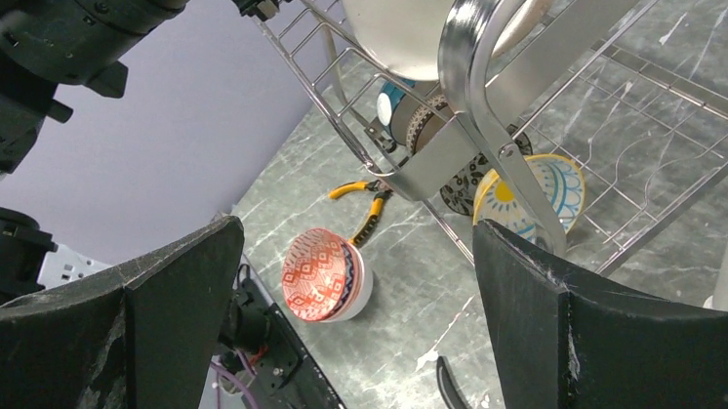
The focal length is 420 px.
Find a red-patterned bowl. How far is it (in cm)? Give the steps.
Location: (315, 257)
Opposite edges: (310, 320), (318, 229)
Apparent span = √((318 − 310)² + (320 − 229)²) = 91 px
True span ≈ 11.8 cm
Distance = focal length × true span ÷ apparent span = 420 × 11.8 ÷ 91 = 54.5 cm
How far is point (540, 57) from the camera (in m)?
0.183
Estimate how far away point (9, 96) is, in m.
0.213
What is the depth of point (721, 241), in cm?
40.7
